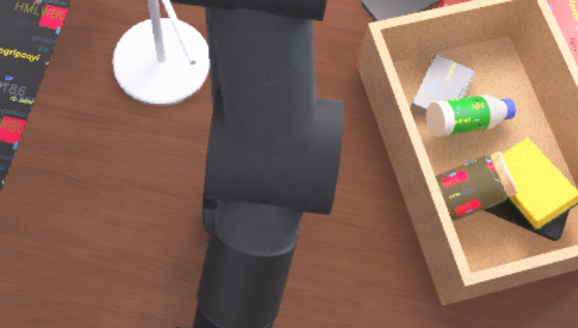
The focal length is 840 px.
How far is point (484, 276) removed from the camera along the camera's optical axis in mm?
1052

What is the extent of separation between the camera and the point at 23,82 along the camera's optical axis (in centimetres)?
190.8

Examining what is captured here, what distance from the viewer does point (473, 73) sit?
125.6 centimetres

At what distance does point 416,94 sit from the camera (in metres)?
1.237

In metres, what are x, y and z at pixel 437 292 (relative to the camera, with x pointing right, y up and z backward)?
(0.201, -0.173, -1.163)

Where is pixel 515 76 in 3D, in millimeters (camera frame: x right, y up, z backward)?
(345, 134, -1290)

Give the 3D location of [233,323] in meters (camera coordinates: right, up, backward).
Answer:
(-0.045, -0.126, -0.675)

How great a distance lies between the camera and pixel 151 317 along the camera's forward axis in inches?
44.27

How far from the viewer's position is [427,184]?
1.091 meters

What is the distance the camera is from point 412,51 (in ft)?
4.152

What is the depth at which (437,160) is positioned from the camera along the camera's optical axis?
48.46 inches

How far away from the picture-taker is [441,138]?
48.98 inches
